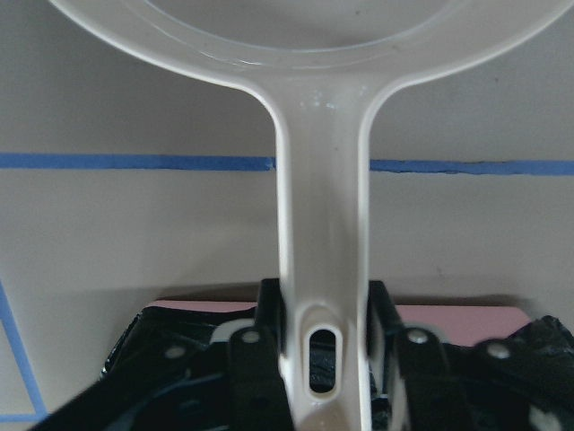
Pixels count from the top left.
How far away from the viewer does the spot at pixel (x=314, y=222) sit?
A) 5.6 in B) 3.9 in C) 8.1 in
A) 5.6 in
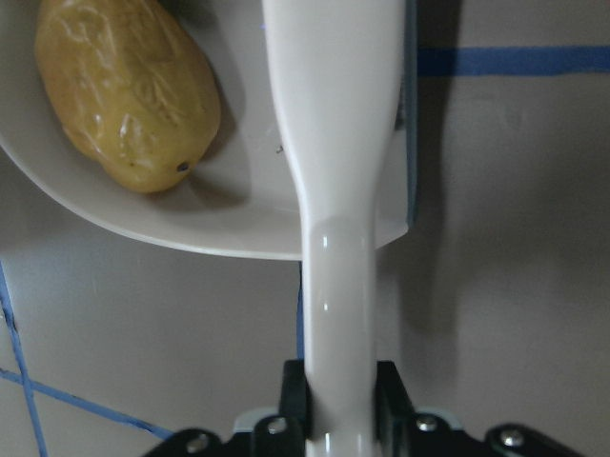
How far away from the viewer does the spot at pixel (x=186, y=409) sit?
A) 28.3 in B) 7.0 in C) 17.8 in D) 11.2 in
D) 11.2 in
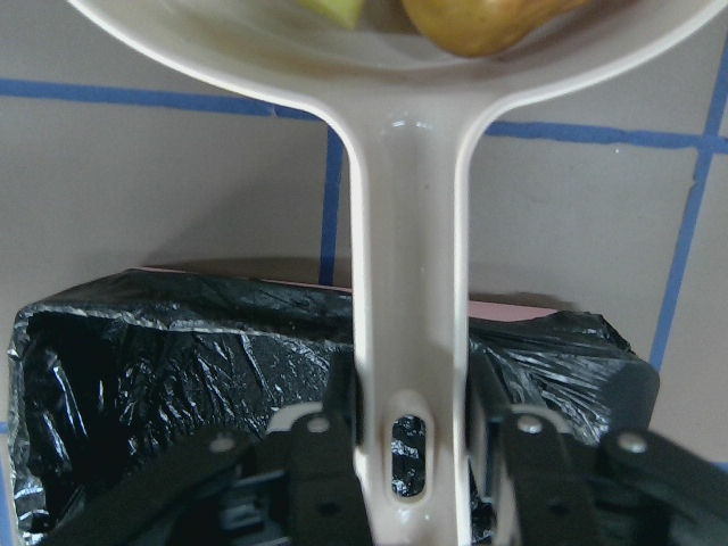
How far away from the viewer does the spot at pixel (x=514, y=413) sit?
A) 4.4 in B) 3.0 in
A) 4.4 in
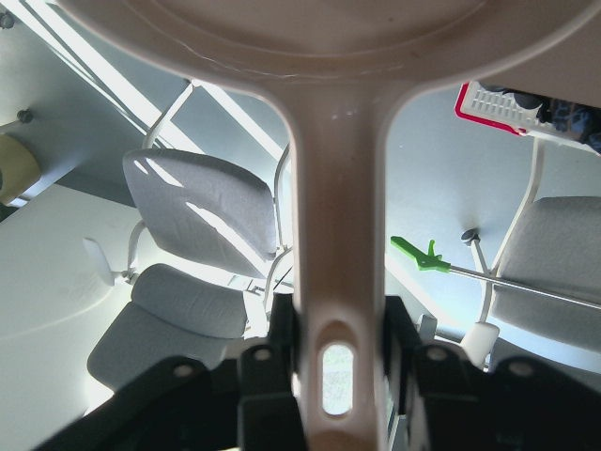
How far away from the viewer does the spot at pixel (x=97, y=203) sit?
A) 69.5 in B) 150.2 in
A) 69.5 in
